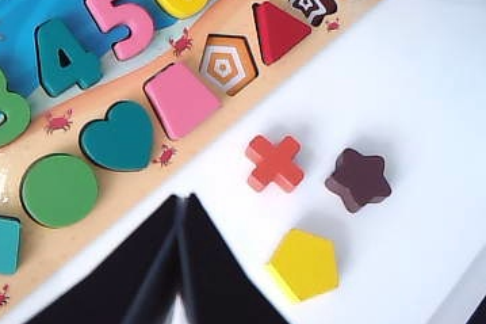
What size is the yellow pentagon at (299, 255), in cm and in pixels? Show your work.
Real size ≈ 3.2 cm
Edges: (285, 236), (326, 291)
Size in pixels = sqrt((326 - 285)^2 + (291 - 236)^2) = 69 px
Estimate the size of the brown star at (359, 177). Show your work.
Real size ≈ 3.1 cm
Edges: (339, 156), (381, 200)
Size in pixels = sqrt((381 - 339)^2 + (200 - 156)^2) = 61 px
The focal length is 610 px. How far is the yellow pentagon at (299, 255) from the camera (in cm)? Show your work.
Distance = focal length * real size / size in pixels = 610 * 3.2 / 69 = 28.3 cm
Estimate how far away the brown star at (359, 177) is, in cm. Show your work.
Distance = focal length * real size / size in pixels = 610 * 3.1 / 61 = 31.0 cm
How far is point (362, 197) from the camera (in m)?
0.321
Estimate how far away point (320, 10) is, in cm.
37.4
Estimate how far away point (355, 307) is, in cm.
30.7
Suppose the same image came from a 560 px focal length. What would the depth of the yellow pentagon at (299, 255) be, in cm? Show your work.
Distance = focal length * real size / size in pixels = 560 * 3.2 / 69 = 26.0 cm
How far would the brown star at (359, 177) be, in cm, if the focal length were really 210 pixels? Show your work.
Distance = focal length * real size / size in pixels = 210 * 3.1 / 61 = 10.7 cm
